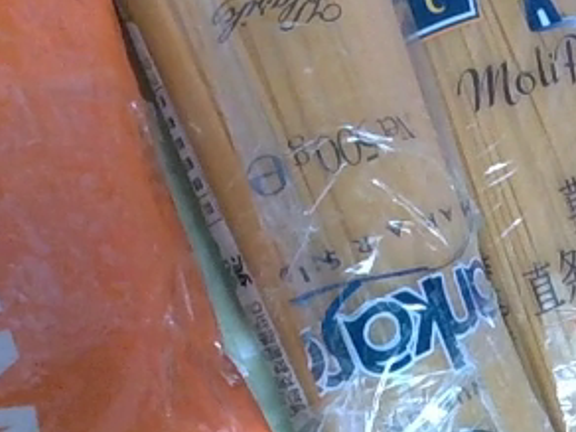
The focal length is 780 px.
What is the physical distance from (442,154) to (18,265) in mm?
110

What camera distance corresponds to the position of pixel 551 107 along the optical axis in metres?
0.214

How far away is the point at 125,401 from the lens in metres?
0.135

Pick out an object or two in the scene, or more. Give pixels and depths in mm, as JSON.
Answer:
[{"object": "tan-and-blue pack", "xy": [320, 202], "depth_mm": 180}]

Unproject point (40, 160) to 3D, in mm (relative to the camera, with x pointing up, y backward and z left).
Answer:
(10, -138, 43)

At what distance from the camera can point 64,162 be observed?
143 millimetres

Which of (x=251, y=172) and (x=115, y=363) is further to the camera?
(x=251, y=172)

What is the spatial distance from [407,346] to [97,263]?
76mm

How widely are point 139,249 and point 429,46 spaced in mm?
101

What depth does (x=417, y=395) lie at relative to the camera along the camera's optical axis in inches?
7.02

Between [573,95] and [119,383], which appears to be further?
[573,95]

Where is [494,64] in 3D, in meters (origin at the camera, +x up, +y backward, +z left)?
(0.042, -0.211, -0.057)

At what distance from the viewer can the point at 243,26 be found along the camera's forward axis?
18.1 centimetres

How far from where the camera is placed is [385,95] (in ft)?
0.618

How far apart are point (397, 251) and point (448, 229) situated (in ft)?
0.057

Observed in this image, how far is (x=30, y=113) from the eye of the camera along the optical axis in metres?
0.142

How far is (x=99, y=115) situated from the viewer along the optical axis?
6.21 inches
